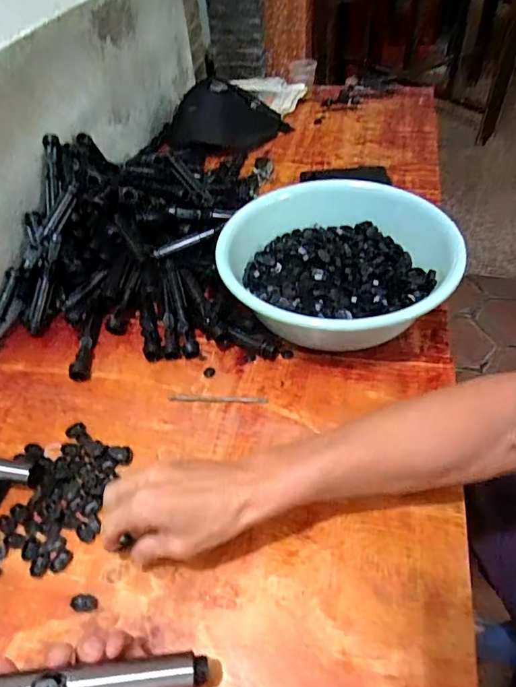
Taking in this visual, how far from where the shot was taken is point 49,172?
69.2 cm

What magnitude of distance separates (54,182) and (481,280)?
1.373 m

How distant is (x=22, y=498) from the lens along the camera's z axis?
477mm

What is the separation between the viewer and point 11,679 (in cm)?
32.2

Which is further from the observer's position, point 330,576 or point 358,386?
point 358,386

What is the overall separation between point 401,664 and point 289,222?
546 mm

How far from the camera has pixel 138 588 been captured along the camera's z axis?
1.377 ft

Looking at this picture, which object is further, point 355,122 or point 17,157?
point 355,122

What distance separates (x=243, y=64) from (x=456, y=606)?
2015mm

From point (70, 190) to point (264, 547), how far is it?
544 mm

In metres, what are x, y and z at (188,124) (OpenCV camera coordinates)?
(-0.154, -0.487, 1.043)

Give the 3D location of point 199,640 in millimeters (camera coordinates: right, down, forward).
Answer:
(-48, 245, 388)

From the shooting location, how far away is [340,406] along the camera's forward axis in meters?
0.533

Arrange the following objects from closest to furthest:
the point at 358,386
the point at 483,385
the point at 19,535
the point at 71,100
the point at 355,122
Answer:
1. the point at 483,385
2. the point at 19,535
3. the point at 358,386
4. the point at 71,100
5. the point at 355,122

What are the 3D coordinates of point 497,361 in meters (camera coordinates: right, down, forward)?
(0.684, 0.051, 1.344)

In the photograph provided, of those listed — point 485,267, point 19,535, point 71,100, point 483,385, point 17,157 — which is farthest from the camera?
point 485,267

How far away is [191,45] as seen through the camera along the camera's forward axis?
3.930 feet

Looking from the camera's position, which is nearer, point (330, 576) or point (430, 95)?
point (330, 576)

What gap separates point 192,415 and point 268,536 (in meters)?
0.163

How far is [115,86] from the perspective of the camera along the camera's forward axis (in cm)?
87.2

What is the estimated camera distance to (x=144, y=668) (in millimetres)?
339

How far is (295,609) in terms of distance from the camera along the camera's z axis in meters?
0.400

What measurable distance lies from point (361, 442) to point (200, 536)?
150 mm
